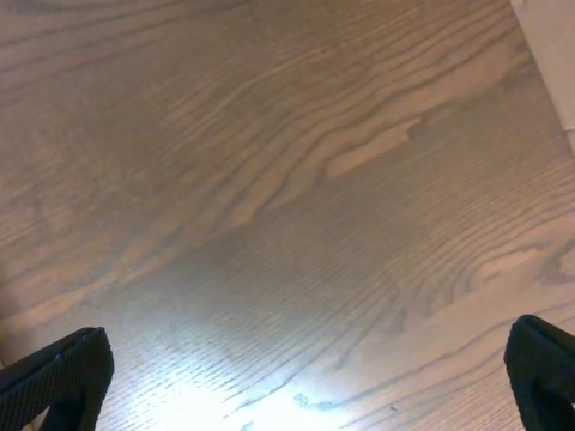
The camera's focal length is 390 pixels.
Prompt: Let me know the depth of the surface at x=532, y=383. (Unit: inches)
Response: Approximately 3.3 inches.

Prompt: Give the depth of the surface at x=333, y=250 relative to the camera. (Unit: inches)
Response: The camera is 15.6 inches from the surface at x=333, y=250.

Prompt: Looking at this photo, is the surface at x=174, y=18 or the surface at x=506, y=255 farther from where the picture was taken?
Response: It's the surface at x=506, y=255.

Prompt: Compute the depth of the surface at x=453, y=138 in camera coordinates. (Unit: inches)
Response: The surface at x=453, y=138 sits about 16.2 inches away.

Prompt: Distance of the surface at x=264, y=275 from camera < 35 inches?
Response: Yes.

